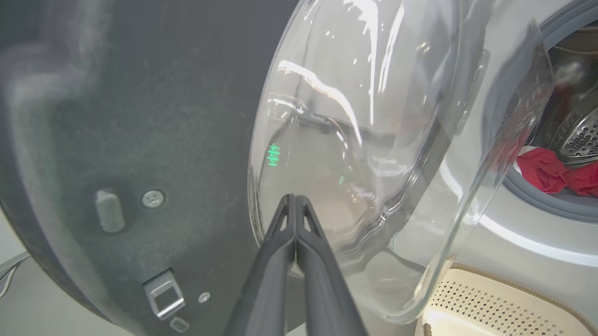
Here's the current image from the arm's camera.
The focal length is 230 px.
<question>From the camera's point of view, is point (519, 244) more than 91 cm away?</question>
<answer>no</answer>
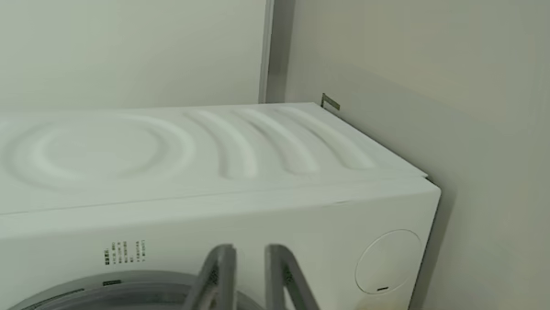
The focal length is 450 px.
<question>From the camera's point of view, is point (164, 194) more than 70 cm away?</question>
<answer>no</answer>
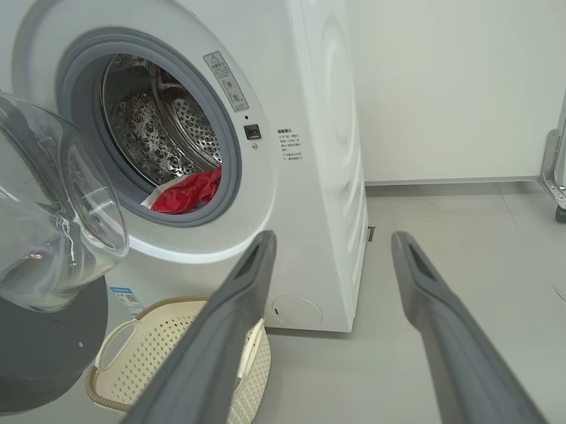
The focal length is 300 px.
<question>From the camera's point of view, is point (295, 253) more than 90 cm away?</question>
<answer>no</answer>
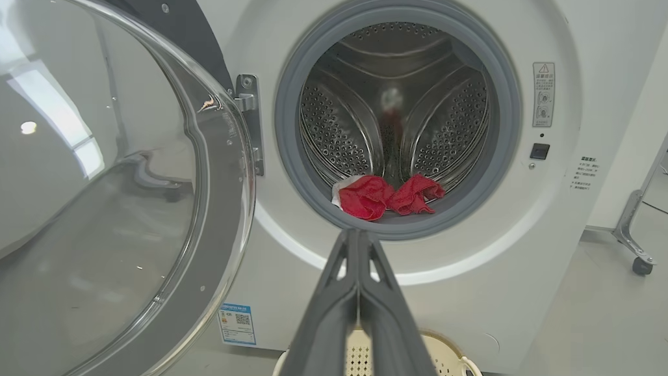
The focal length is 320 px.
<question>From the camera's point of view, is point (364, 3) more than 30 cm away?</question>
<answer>yes</answer>
